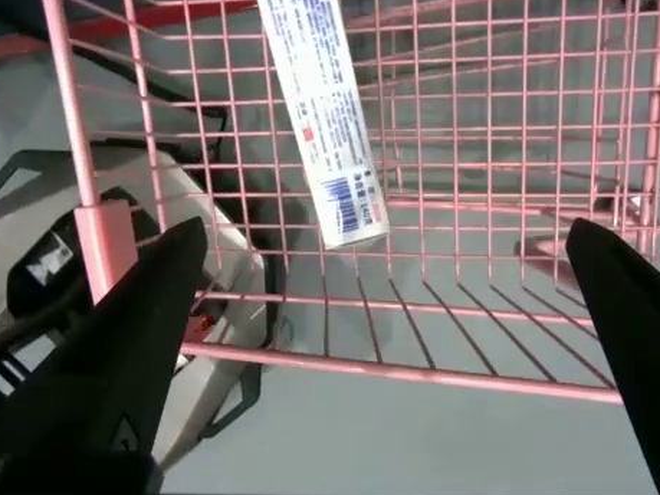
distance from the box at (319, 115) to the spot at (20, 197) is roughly 73.8 centimetres
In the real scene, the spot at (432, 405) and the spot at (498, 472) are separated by 22.8 centimetres, point to point.
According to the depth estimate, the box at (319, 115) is 26.2 centimetres from the camera.
